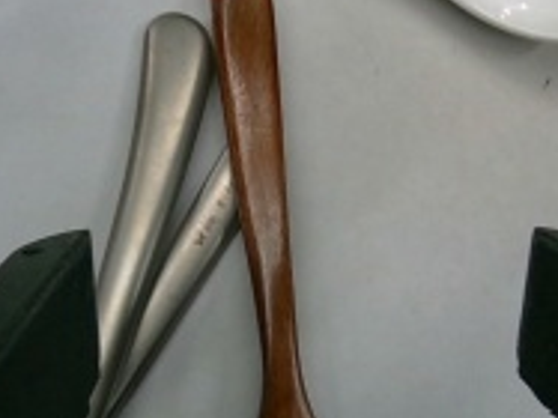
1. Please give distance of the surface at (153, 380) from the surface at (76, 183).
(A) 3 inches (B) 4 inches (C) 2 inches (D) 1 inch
C
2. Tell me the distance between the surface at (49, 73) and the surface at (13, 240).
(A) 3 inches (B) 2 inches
B
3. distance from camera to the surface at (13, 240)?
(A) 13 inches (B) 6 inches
B
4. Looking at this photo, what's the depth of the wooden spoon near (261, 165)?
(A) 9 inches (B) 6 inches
B
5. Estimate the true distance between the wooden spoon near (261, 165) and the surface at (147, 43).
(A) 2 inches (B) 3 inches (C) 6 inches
A
